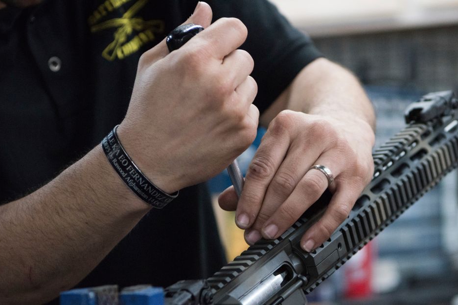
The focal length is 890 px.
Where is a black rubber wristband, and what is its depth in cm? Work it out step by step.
Location: (133, 172)
Opposite edges: (103, 138), (163, 206)
Size in pixels = √((163 - 103)² + (206 - 138)²) = 91 px
True size ≈ 7.0 cm
Distance = focal length × true size / size in pixels = 890 × 7.0 / 91 = 68.5 cm
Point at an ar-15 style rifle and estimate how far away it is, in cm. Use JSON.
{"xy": [369, 214], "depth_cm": 80.1}
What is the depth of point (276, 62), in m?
0.981
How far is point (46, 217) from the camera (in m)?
0.725
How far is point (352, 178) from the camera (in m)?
0.772
